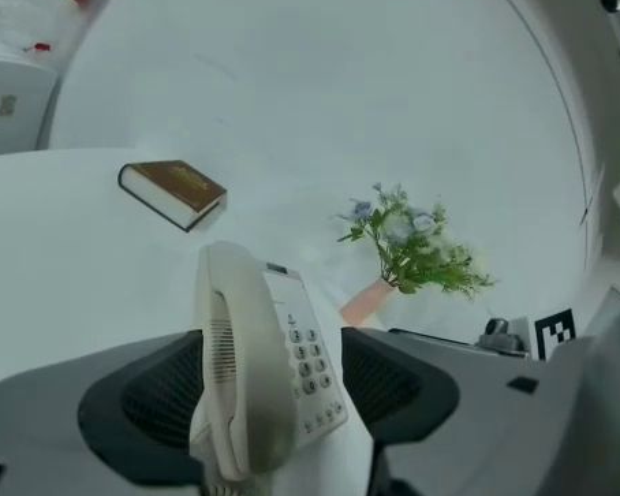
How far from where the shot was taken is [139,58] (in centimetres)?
29.9

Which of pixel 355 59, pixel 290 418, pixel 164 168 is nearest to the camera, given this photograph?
pixel 290 418

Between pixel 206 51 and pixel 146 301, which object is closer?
pixel 146 301

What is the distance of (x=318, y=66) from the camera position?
40.9 centimetres

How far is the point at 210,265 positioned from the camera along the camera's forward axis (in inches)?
7.15

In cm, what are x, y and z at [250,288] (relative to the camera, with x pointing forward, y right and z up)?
(16.7, -4.9, -3.5)

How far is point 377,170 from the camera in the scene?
1.783 ft

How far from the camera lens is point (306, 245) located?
1.963ft

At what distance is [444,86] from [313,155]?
473 mm

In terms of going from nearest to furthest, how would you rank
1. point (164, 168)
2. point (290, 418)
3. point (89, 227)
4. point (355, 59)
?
point (290, 418) → point (89, 227) → point (164, 168) → point (355, 59)

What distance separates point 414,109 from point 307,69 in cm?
31.7

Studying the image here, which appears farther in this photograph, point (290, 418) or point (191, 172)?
point (191, 172)

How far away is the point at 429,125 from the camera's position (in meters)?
0.514

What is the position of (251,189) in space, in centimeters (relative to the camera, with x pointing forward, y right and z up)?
(50.8, -15.0, 15.4)

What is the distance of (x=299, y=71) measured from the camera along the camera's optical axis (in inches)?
16.05

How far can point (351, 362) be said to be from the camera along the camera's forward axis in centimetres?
8.6

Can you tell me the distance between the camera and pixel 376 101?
18.41 inches

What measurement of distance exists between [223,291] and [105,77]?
0.729 metres

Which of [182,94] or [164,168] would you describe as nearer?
[164,168]

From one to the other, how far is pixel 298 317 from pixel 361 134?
48.0 cm

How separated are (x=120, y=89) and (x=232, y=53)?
0.339 meters

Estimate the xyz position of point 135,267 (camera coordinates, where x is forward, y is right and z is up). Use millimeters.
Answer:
(187, -198, -27)

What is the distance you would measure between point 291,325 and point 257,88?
1.716ft
